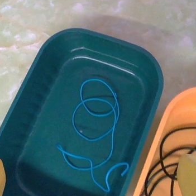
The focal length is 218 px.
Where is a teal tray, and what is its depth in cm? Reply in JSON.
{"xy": [36, 110], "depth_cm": 31.9}
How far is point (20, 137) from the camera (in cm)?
30.4
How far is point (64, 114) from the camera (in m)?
0.323
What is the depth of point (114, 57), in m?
0.315
